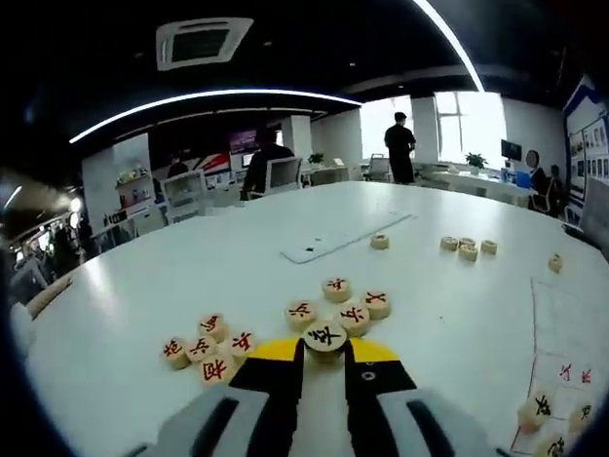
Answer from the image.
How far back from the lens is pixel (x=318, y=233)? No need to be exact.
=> About 355 millimeters from the camera.
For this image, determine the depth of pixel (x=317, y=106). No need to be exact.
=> Roughly 5386 millimeters.
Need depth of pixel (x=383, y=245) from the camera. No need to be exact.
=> Estimated at 266 millimeters.
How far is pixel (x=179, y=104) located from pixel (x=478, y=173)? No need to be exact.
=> That's roughly 5591 millimeters.
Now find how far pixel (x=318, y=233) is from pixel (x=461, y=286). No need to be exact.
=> Approximately 243 millimeters.
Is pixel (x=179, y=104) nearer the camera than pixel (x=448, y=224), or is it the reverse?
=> Going with pixel (x=448, y=224).
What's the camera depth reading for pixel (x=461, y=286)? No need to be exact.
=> The camera is 158 millimeters from pixel (x=461, y=286).
